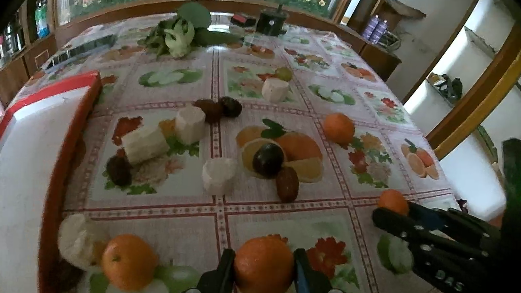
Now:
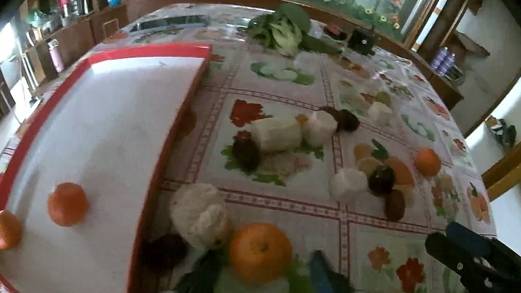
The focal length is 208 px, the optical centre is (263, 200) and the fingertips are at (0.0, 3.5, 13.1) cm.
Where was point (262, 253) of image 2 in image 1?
[115, 266]
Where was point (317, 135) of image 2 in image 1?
[183, 133]
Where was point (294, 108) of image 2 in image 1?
[174, 110]
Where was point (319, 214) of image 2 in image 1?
[192, 213]
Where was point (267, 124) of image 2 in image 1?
[130, 138]
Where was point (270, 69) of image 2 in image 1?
[157, 77]
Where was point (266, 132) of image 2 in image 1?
[128, 146]
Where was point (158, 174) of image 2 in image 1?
[48, 211]
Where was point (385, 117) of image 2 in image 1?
[279, 92]
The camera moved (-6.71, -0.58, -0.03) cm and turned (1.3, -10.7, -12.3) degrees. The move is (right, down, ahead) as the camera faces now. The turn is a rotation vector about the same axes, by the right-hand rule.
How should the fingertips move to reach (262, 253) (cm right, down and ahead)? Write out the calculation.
Same point in image 1: (115, 266)
Lens distortion: too large to triangulate
Depth ≈ 10.2 cm
Right of the camera = (x − centre x) × depth / focal length = (262 − 263) × 10.2 / 208 = 0.0 cm
Down from the camera = (y − centre y) × depth / focal length = (253 − 200) × 10.2 / 208 = 2.6 cm
Offset = (right, down, depth) − fingertips = (0.0, 2.6, 10.2) − (0.0, 3.5, 13.1) = (0.0, -0.9, -2.9) cm
Between the fingers? maybe
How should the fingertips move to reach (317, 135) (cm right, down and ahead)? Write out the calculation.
Same point in image 1: (183, 133)
Lens distortion: too large to triangulate
Depth ≈ 16.5 cm
Right of the camera ≈ 4.6 cm
Down from the camera ≈ -5.5 cm
Offset = (right, down, depth) − fingertips = (4.6, -5.5, 16.5) − (0.0, 3.5, 13.1) = (4.6, -9.0, 3.4) cm
Between the fingers? no
